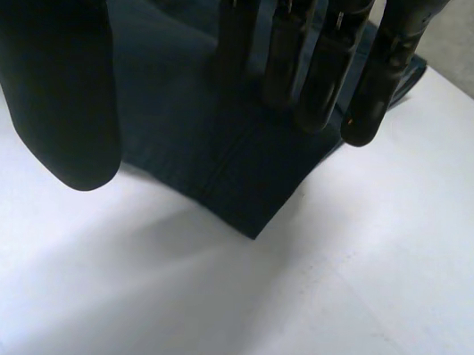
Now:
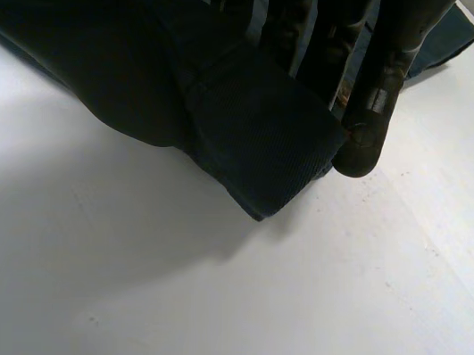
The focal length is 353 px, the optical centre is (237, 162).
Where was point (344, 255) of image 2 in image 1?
out of view
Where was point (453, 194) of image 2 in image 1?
[410, 267]
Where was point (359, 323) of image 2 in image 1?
out of view
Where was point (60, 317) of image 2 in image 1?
out of view
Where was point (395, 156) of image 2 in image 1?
[340, 238]
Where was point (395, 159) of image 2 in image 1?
[341, 241]
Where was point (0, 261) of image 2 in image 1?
out of view
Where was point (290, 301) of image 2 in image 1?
out of view
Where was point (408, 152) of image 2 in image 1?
[356, 232]
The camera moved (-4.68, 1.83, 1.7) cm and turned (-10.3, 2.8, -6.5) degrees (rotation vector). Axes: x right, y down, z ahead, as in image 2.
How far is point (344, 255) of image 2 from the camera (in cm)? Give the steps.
In image 1: out of view, so can't triangulate
Estimated depth ≈ 15.8 cm
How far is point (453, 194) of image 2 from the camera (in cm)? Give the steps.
In image 1: (410, 267)
Lens distortion: small
Corrected for the turn = (410, 267) rotated by (10.3, -2.8, 6.5) degrees = (374, 216)
Shift in x = 374 − 453 = -79 px
Pixels from centre = 374 − 237 = 137 px
Depth = (focal length × move right − pixels from centre × move ahead) ÷ shift = (353 × (-4.68) − 137 × 1.7) ÷ (-79) = (-1652.04 − 232.9) ÷ (-79) = -1884.94 ÷ (-79) = 23.9 cm
